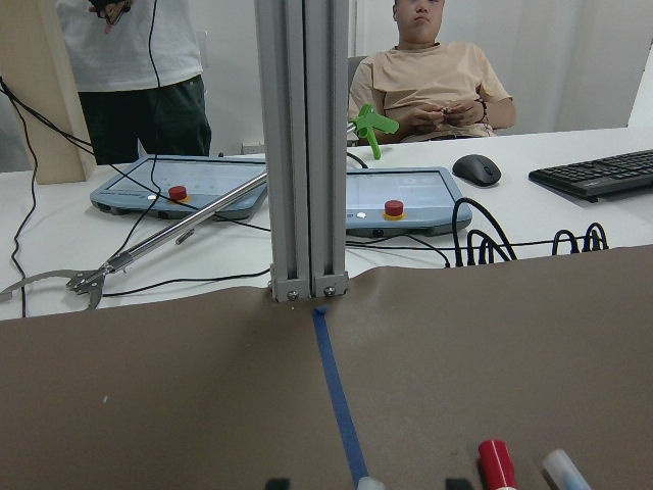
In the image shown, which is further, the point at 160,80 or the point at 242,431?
the point at 160,80

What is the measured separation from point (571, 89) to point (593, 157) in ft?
4.120

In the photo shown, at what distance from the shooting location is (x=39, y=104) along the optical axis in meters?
0.874

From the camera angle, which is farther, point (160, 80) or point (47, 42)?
point (160, 80)

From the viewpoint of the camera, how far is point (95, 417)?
318mm

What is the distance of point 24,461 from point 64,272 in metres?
0.392

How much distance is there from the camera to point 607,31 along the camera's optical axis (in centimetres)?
189.2

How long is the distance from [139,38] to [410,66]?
36.40 inches

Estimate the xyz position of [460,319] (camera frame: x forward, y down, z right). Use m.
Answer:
(0.406, 0.065, 0.115)

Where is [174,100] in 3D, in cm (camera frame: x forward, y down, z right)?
(131.8, -40.0, -42.5)

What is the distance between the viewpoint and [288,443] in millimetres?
299

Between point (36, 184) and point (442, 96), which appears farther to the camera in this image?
point (442, 96)

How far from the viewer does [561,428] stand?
1.010 feet

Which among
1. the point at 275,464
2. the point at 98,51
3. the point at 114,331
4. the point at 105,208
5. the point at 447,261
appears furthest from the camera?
the point at 98,51

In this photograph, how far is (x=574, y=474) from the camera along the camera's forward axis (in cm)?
26.8

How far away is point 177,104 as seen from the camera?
132.6cm

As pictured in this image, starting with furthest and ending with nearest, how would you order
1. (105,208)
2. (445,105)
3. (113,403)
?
(445,105)
(105,208)
(113,403)

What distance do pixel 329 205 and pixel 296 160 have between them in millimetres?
49

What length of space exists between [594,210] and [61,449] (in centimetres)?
83.9

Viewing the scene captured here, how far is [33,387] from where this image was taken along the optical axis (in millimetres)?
342

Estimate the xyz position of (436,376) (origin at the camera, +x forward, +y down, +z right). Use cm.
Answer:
(34.8, 9.8, 8.1)

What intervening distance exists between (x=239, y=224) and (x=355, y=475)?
530 millimetres

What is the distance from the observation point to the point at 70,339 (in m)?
0.387
